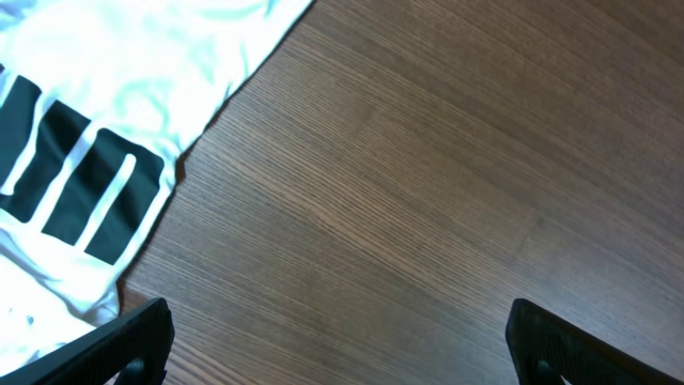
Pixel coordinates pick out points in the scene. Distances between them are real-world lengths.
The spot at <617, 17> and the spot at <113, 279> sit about forty-five centimetres from each other.
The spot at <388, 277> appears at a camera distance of twenty-seven centimetres.
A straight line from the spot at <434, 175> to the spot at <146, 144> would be twenty-one centimetres long.
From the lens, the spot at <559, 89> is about twenty-nine centimetres away.
